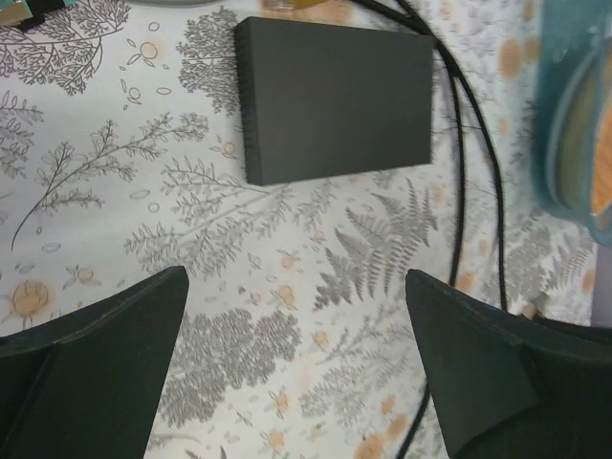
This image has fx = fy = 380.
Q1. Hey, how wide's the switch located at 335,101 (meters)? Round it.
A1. 0.10

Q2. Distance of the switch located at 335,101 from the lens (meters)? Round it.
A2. 0.25

